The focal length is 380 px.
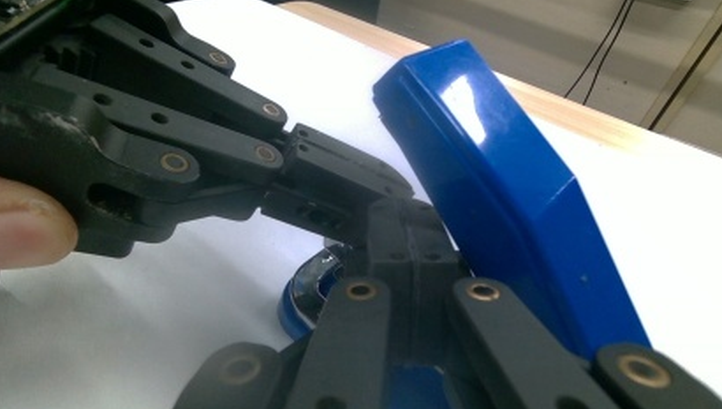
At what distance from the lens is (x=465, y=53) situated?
7.6 centimetres

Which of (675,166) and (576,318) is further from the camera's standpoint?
(675,166)

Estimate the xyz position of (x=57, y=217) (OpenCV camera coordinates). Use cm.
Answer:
(-5.7, 0.2, 7.2)

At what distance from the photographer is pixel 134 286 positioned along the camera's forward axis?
5.71 inches

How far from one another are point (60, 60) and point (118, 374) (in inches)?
3.69

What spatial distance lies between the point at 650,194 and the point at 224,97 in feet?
0.743

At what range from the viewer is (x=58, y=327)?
132 millimetres

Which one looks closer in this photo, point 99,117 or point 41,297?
point 99,117

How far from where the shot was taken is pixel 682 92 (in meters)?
1.057

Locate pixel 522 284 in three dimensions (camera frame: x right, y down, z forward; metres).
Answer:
(0.029, 0.015, 0.069)

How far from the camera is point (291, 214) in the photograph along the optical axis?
0.104 metres

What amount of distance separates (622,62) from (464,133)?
1334 mm

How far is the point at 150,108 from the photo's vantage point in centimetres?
8.1

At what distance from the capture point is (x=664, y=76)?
106.2cm

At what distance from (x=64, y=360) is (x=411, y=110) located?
136 mm

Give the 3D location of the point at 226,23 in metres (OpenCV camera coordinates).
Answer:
(-0.122, -0.164, 0.347)

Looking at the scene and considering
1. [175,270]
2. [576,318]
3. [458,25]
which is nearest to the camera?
[576,318]

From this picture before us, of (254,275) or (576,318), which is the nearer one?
(576,318)

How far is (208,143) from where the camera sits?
8.4 cm

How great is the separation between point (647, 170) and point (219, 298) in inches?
9.71

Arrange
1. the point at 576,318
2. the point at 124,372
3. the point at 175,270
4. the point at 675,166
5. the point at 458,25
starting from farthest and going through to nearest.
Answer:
the point at 458,25, the point at 675,166, the point at 175,270, the point at 124,372, the point at 576,318

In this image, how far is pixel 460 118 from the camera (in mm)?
68
